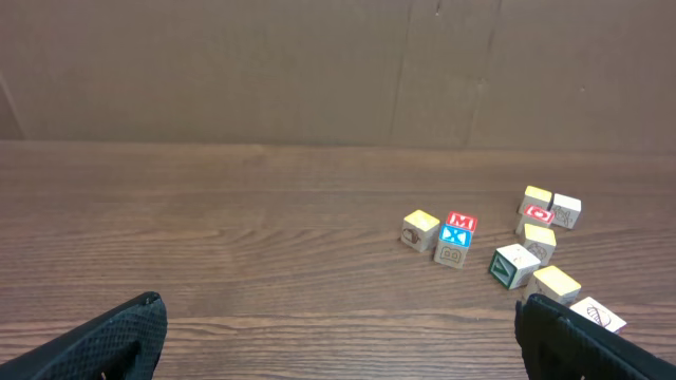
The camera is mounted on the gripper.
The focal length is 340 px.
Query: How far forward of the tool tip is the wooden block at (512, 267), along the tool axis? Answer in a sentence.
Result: Along the tool axis, the wooden block at (512, 267) sits beyond the tool tip by 0.191 m.
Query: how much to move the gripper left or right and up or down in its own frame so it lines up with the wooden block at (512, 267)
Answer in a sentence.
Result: Aligning the claw with the wooden block at (512, 267) in the tool frame takes 0.167 m to the right and 0.138 m down.
